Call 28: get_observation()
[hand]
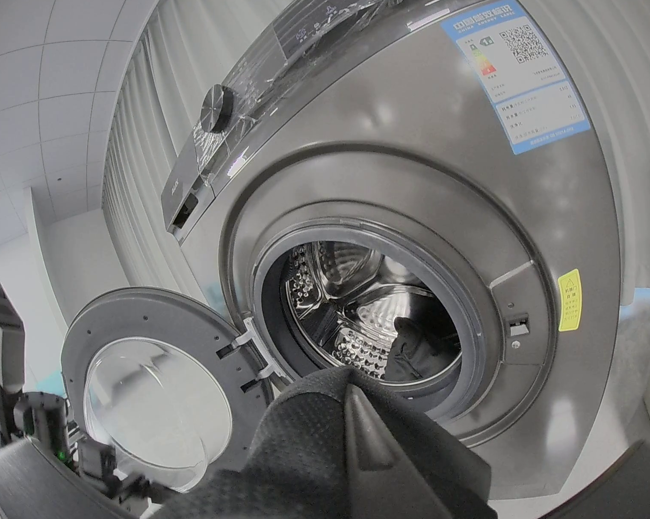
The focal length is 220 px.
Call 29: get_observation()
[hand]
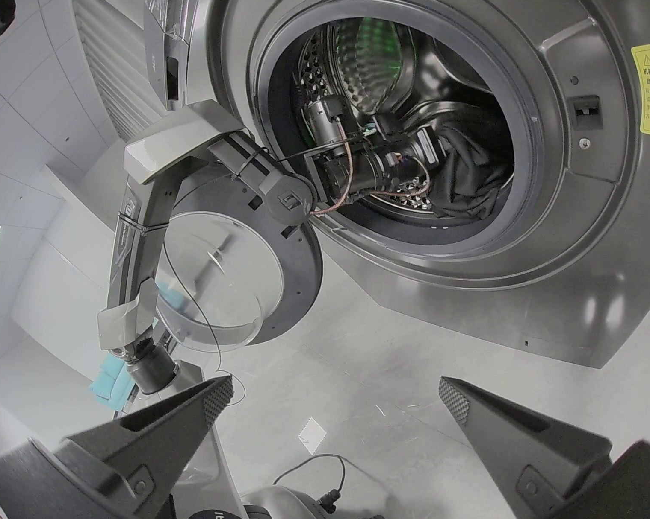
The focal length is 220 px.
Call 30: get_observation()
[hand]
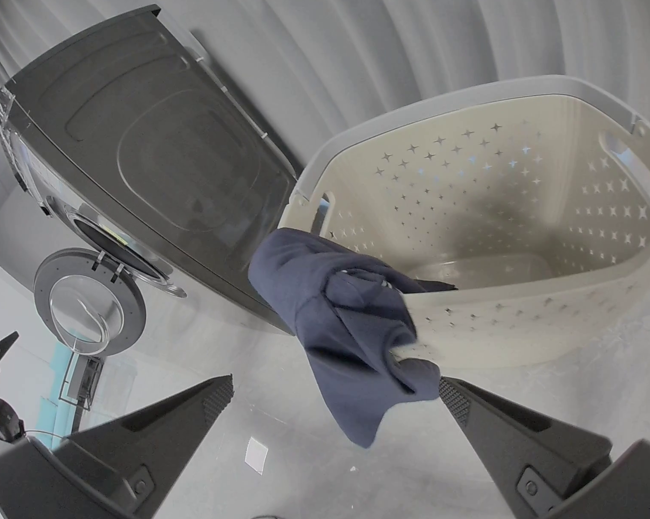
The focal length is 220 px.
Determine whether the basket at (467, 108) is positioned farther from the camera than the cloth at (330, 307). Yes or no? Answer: Yes
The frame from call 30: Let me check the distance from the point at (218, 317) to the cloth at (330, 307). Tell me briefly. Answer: About 32.2 in, straight-line.
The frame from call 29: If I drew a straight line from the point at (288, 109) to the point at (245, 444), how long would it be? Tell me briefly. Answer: Close to 41.1 in.
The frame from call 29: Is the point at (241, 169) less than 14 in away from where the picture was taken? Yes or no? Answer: Yes
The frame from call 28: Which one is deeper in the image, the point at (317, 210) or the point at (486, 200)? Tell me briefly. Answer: The point at (317, 210).
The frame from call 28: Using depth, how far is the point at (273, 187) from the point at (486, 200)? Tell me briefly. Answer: Around 8.1 in, point to point.
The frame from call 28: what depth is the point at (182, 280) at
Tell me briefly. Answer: 64.6 in, roughly.
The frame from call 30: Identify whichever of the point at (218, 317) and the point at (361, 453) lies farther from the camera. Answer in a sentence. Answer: The point at (218, 317), it's more distant.
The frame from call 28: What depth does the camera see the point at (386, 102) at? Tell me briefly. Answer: 5.7 in from the camera.
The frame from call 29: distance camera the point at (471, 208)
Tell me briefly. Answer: 9.9 in, roughly.
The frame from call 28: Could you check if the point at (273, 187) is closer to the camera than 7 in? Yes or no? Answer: No
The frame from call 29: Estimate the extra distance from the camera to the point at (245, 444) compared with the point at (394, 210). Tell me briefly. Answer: About 11.8 in.
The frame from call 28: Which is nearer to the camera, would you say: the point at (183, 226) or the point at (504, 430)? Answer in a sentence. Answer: The closer one is the point at (504, 430).
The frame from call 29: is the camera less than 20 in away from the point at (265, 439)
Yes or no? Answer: No
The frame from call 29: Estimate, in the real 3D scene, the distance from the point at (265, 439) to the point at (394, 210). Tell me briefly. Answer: Approximately 33.2 in.
